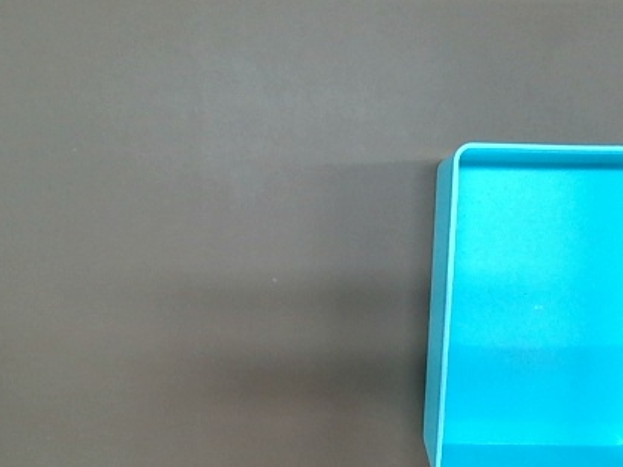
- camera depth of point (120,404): 59.9 cm
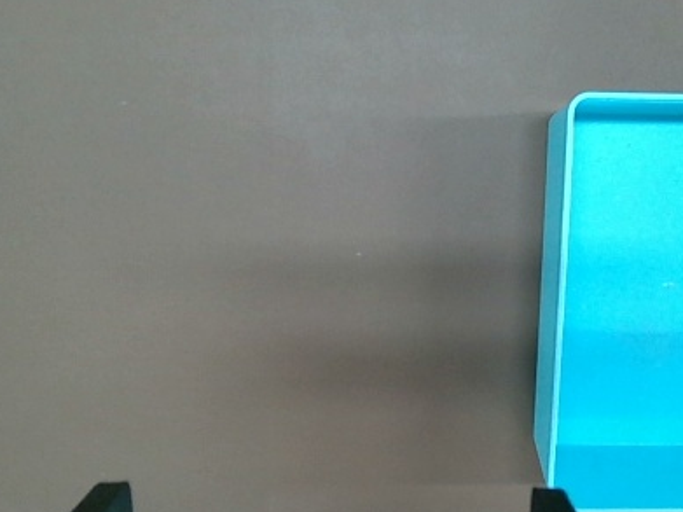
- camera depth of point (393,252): 58.9 cm
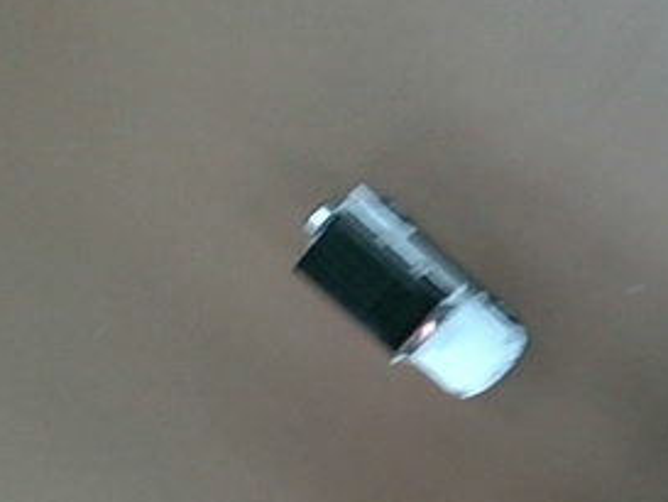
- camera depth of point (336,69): 53.1 cm
